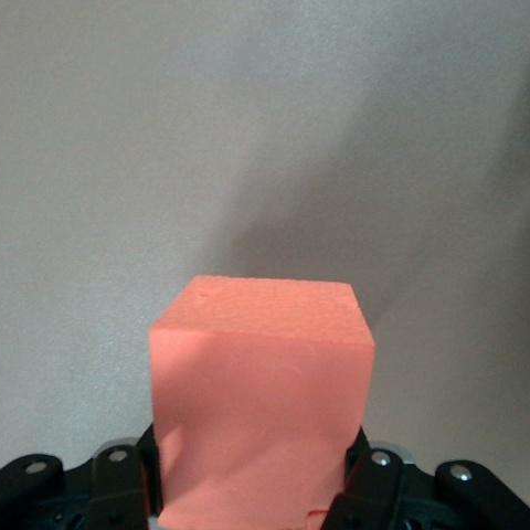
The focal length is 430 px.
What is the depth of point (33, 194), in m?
0.20
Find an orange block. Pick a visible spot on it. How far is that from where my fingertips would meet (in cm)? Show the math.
Where the fingertips would meet: at (260, 431), depth ≈ 16.4 cm
Orange block: at (263, 361), depth ≈ 10.9 cm
Ahead = object depth - fingertip depth = 10.9 - 16.4 = -5.5 cm
Right of the fingertips ≈ 0.4 cm
Down from the fingertips ≈ -3.9 cm
Total distance = √(ahead² + right² + down²) = √((-5.5)² + 0.4² + (-3.9)²) = 6.8 cm
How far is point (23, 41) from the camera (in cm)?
18.9
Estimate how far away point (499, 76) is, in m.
0.20
